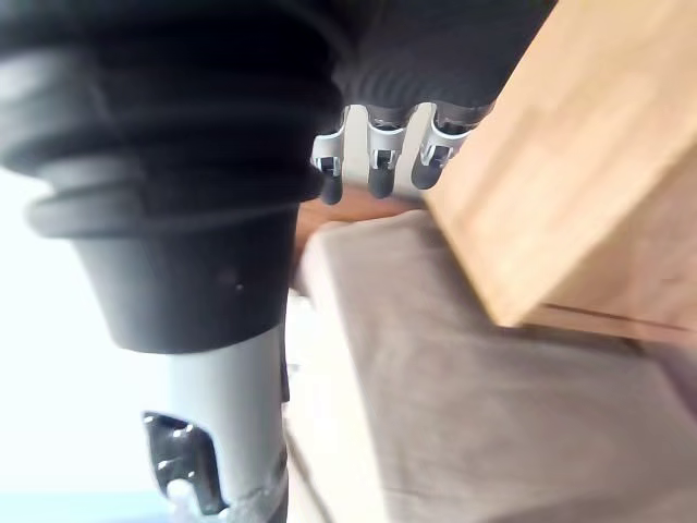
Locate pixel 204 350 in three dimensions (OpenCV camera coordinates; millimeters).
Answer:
(-25, 14, 62)

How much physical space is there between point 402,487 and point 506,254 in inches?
11.04

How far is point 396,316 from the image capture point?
1.624 ft

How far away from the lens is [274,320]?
0.070 metres

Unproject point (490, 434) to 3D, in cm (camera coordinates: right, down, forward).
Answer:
(18.6, 19.8, 40.6)

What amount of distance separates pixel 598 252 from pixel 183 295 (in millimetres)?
385

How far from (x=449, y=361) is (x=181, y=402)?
445 mm

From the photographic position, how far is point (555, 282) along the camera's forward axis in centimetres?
34.1

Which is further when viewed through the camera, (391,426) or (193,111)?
(391,426)

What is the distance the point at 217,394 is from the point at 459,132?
123mm

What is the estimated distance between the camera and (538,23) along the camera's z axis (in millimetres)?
72

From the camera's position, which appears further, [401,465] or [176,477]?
[401,465]

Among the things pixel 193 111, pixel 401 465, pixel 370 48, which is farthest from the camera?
pixel 401 465

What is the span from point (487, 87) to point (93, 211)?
0.310ft

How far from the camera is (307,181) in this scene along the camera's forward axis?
0.198 ft

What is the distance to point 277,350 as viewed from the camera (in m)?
0.073

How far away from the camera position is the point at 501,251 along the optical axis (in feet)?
1.269

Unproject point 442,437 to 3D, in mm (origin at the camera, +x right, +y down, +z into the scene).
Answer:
(123, 195, 393)

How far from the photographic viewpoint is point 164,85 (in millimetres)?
42

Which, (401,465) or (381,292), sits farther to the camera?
(381,292)

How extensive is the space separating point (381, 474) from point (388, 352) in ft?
0.497

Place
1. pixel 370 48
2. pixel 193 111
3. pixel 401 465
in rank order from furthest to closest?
pixel 401 465 > pixel 370 48 > pixel 193 111

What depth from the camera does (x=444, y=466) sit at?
0.369 m
